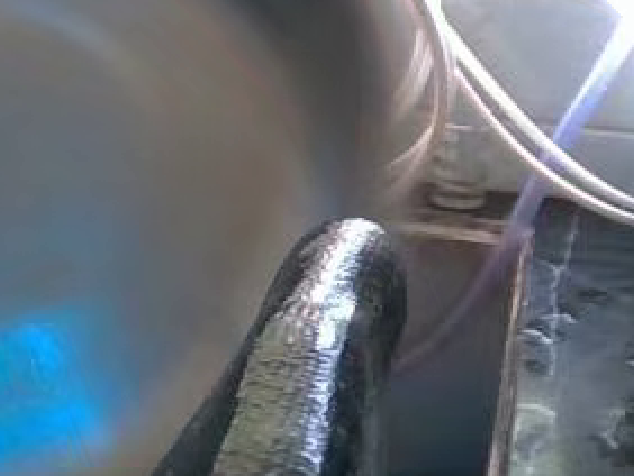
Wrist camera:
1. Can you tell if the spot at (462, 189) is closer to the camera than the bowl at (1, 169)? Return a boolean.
False
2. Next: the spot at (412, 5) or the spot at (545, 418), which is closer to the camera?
spot at (545, 418)
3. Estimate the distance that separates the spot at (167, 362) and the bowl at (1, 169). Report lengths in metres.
0.053
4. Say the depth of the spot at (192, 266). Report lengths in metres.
0.171
